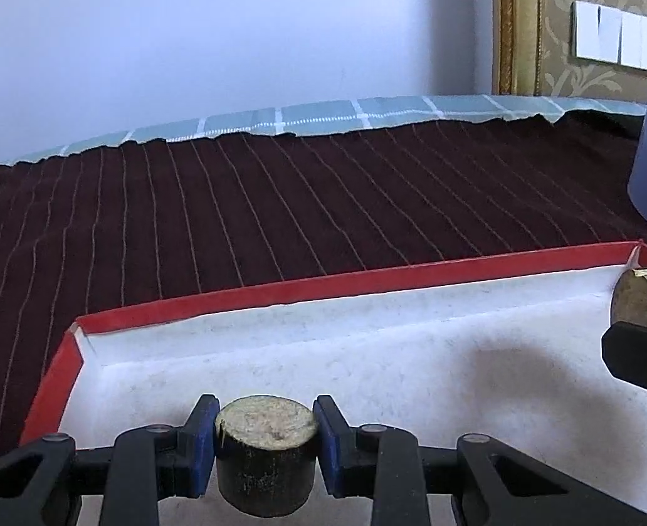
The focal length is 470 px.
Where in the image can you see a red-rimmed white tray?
[396,278]

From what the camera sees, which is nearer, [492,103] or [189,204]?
[189,204]

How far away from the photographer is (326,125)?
1.568 feet

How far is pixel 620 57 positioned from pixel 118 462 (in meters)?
0.809

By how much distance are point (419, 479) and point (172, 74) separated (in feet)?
2.606

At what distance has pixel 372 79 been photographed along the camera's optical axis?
2.448ft

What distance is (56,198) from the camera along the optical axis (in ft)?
1.262

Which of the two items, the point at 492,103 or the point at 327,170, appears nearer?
the point at 327,170

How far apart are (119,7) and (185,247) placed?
0.598 metres

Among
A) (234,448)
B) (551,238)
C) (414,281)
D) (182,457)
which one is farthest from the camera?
(551,238)

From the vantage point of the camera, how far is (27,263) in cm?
30.3

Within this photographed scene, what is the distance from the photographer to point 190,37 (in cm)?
69.3

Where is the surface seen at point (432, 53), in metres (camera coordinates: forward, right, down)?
(0.713, 0.188, -0.348)

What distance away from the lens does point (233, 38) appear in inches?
27.50

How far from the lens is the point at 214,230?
0.319 metres

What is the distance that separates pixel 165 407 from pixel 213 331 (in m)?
0.043

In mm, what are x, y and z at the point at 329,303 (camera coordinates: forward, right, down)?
(219, 3, 19)

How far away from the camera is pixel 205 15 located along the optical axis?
26.42 inches
